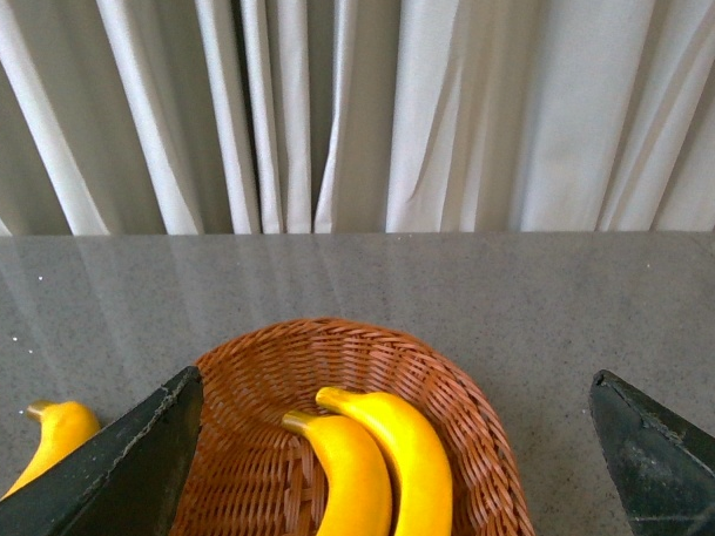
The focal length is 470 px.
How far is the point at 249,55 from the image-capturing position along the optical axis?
50.3cm

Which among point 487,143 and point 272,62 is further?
point 487,143

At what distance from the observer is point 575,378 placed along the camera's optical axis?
0.40 m

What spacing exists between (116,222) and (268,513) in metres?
0.51

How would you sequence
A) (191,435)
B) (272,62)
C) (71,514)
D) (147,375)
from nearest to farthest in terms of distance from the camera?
(71,514)
(191,435)
(147,375)
(272,62)

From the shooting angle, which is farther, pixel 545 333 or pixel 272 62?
pixel 272 62

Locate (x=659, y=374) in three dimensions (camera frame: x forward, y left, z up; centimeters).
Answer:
(40.3, -26.4, -9.4)

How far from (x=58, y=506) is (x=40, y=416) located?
0.37 meters

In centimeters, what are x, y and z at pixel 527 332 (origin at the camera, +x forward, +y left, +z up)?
(45.6, -16.7, -6.3)

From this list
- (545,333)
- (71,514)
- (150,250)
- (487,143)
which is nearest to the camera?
(71,514)

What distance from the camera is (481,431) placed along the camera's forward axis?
28.3cm

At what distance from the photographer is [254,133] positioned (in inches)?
22.01

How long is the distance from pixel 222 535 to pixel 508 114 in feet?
1.67

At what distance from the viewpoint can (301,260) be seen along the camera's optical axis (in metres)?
0.58

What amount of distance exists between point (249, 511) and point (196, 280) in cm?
31.6

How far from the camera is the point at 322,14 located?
0.49m

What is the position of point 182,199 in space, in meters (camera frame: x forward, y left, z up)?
(0.614, 0.229, 0.089)

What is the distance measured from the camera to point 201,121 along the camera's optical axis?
0.58 metres

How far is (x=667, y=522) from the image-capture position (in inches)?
3.04

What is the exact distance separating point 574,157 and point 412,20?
0.25 m

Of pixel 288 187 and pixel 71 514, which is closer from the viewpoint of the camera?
pixel 71 514

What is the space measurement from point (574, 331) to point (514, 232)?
0.675ft

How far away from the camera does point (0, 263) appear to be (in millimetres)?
589
